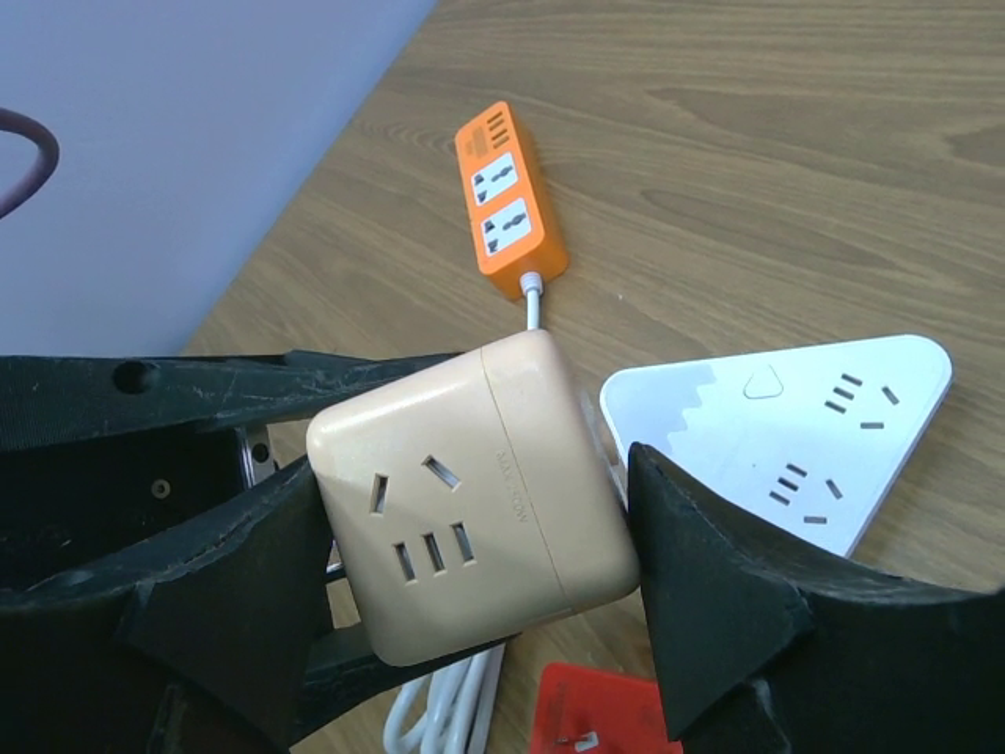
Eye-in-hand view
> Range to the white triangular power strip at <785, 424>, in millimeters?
Around 240 mm.
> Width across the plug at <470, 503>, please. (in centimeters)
Roughly 6 cm.
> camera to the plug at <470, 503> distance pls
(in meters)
Approximately 0.12 m.
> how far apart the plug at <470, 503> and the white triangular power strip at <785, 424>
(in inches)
Estimated: 7 in.
